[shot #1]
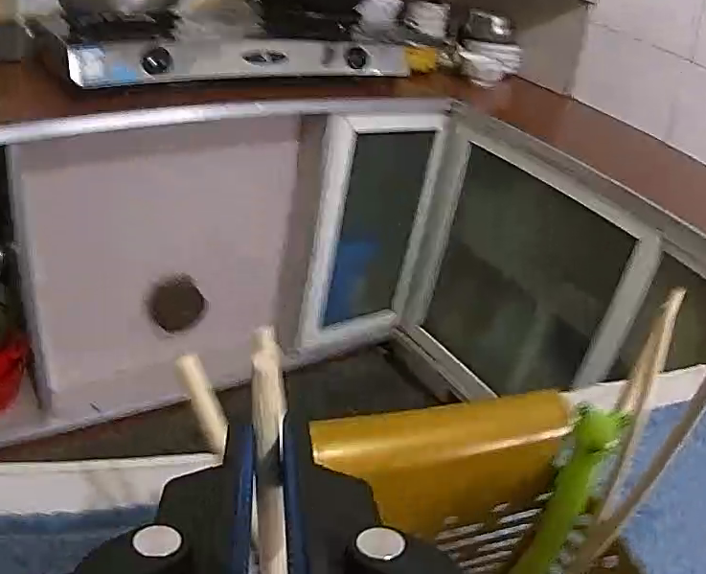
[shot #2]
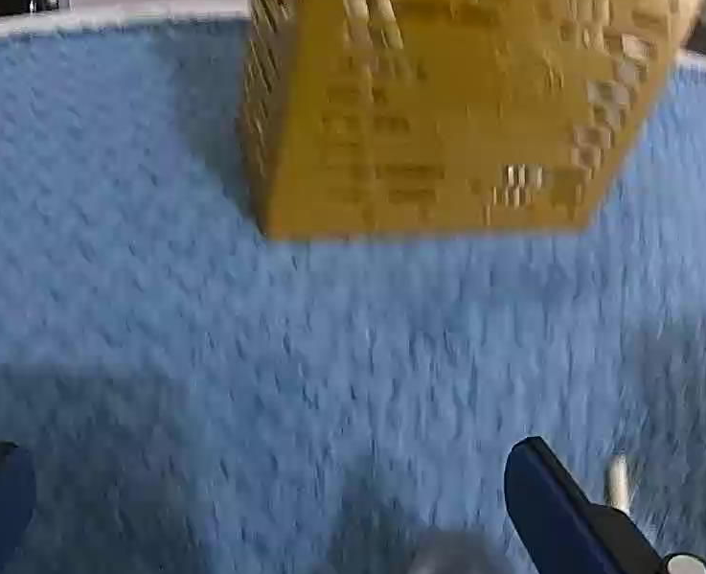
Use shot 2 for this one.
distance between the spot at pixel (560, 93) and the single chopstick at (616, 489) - 137 millimeters
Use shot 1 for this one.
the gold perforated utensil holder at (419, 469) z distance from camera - 177 millimeters
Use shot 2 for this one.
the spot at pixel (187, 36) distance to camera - 300 millimeters
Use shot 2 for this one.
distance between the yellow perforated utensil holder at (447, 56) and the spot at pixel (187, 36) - 188 millimeters
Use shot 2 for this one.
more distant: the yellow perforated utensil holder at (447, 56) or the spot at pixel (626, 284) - The spot at pixel (626, 284)
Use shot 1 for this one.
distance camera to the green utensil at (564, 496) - 205 millimeters
